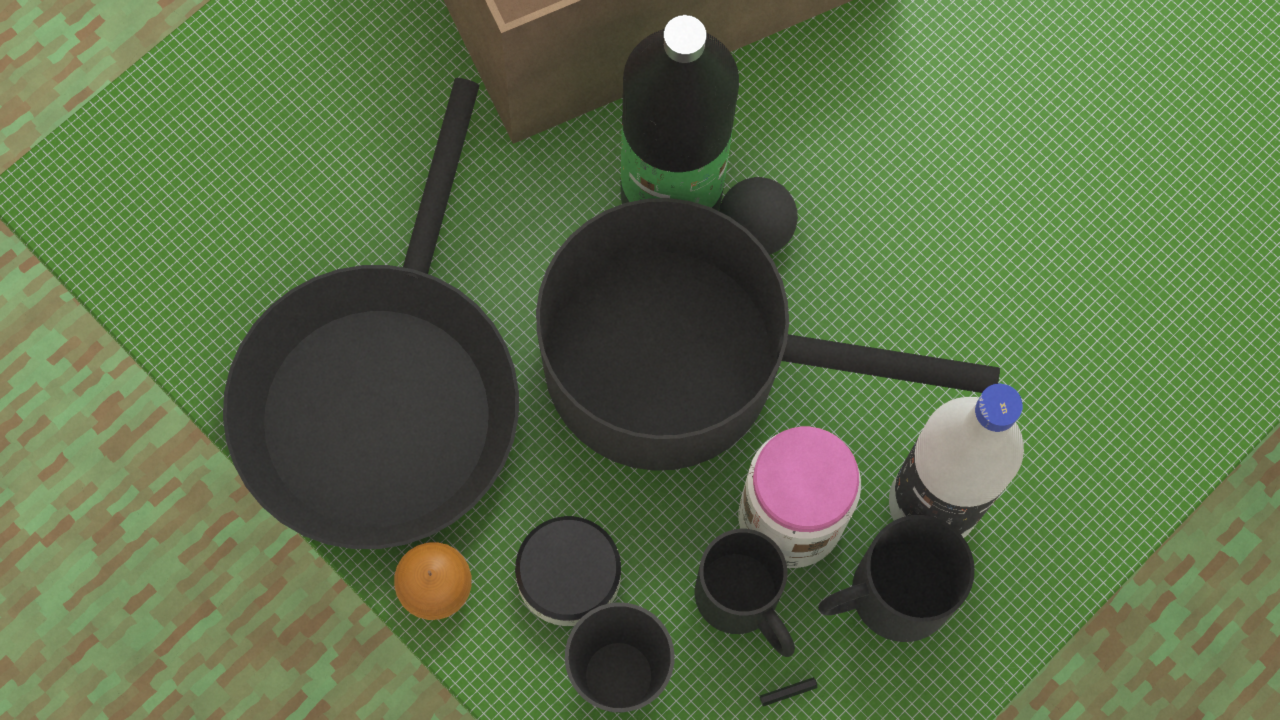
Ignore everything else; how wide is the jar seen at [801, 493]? 0.08 m.
